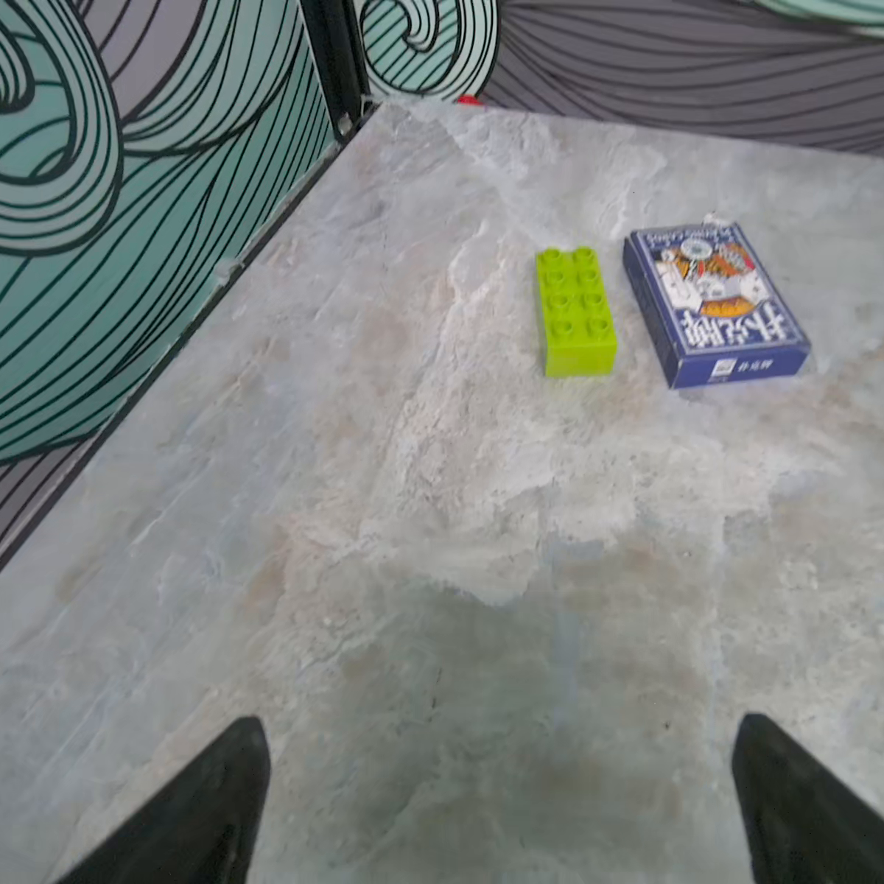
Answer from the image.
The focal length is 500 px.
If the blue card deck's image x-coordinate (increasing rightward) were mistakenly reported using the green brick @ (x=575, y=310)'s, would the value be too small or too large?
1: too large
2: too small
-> 2
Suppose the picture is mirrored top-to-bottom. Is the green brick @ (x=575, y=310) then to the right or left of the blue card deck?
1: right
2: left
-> 2
